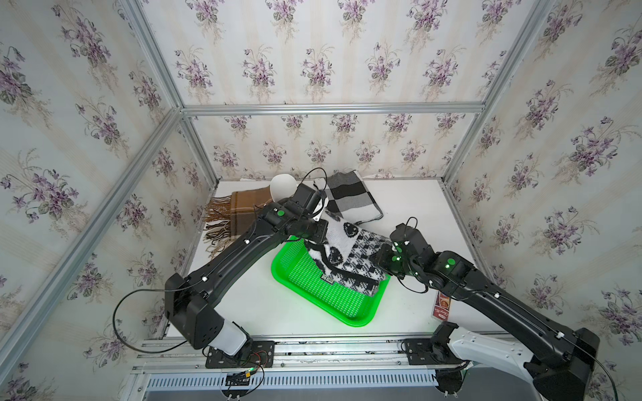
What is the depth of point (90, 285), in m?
0.61
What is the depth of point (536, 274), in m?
0.78
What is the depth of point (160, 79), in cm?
85.0
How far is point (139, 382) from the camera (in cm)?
70.8
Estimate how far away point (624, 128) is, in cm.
55.8
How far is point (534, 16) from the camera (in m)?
0.74
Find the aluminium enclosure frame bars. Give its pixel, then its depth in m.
(186, 110), 0.955 m
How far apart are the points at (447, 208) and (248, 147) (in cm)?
96.9
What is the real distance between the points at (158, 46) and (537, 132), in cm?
125.3
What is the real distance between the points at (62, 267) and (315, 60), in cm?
90.1
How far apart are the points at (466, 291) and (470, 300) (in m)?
0.02
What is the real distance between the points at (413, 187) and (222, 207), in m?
0.92
